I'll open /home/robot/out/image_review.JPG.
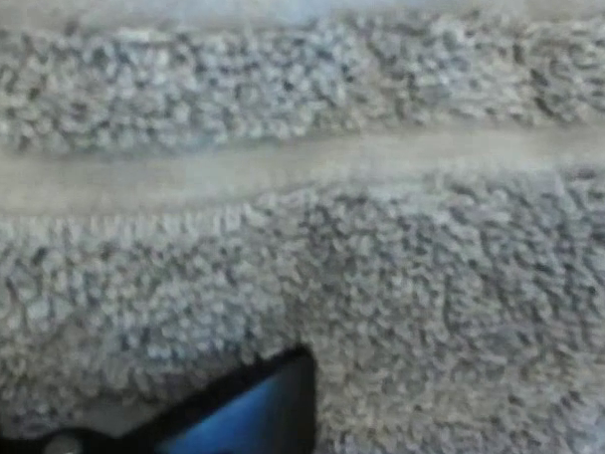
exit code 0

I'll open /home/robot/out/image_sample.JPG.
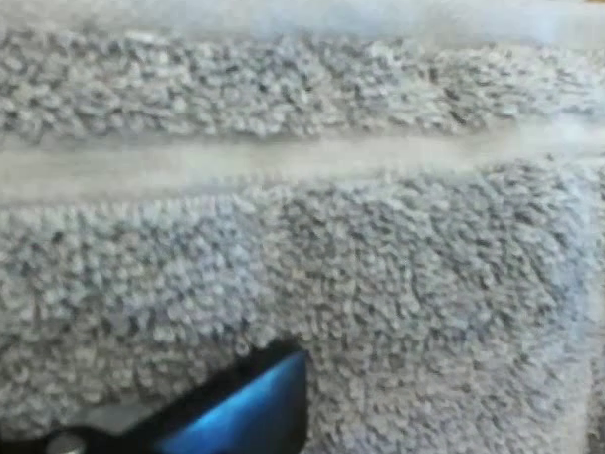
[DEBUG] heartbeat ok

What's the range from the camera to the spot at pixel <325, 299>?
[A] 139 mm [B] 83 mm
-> A
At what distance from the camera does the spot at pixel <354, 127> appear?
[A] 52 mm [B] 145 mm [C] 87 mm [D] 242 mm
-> B
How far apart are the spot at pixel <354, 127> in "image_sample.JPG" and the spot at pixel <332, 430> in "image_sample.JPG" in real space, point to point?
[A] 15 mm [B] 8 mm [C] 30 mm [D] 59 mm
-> D
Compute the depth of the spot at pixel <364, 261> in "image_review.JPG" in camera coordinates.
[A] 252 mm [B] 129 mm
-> B
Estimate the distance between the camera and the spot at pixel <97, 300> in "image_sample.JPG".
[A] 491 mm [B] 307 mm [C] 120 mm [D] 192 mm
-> C
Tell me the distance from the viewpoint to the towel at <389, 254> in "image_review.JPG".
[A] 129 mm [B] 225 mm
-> A
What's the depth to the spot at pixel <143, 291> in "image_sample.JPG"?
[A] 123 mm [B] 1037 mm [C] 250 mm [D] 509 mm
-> A
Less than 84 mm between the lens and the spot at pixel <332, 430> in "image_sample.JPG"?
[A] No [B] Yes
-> A
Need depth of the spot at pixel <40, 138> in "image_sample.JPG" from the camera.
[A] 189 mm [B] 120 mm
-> B
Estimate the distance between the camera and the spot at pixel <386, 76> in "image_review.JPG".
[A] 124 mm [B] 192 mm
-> A
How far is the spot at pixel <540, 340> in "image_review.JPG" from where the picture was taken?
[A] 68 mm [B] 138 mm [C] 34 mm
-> B
